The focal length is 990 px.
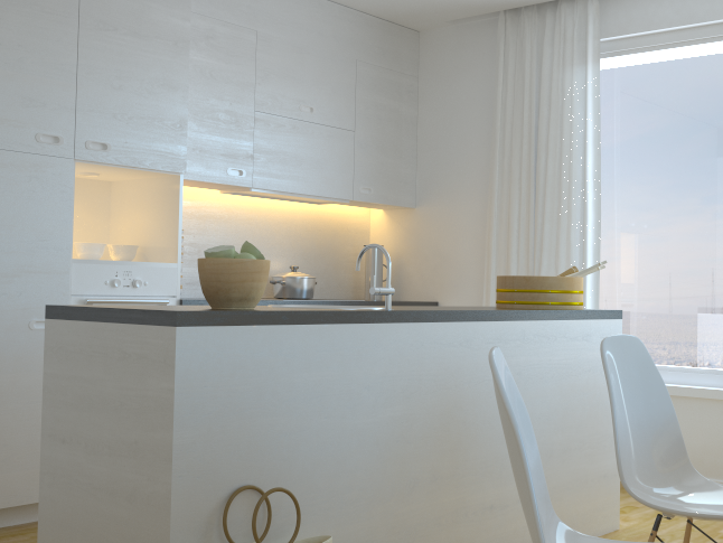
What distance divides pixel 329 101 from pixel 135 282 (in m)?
1.82

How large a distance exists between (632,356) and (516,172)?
10.1ft

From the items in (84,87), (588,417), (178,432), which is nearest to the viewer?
(178,432)

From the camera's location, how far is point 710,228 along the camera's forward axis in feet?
17.0

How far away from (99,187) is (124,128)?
2.19 ft

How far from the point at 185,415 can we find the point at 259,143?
10.0ft

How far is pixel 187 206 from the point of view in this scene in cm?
552

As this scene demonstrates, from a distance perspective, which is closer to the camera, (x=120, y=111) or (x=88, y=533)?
(x=88, y=533)

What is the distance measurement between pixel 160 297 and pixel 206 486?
223cm

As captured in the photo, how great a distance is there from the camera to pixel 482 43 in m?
6.08

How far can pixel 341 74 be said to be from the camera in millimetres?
5872

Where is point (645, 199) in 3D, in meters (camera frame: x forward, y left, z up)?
(5.42, -1.57, 0.40)

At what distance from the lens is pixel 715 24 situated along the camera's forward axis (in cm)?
514

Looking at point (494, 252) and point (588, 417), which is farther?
point (494, 252)

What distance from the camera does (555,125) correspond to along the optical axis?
18.5 ft

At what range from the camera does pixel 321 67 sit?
5.74 metres

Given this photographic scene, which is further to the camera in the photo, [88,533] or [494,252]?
[494,252]

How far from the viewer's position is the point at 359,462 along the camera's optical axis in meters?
3.01

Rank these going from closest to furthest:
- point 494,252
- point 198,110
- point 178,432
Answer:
point 178,432 < point 198,110 < point 494,252

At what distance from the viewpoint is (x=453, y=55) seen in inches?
245

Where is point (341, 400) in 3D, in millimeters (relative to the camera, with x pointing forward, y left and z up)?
(2948, 57, -381)

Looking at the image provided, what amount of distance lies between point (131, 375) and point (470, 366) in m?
1.28

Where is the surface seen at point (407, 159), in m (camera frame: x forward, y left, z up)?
(6.34, -0.30, 0.72)
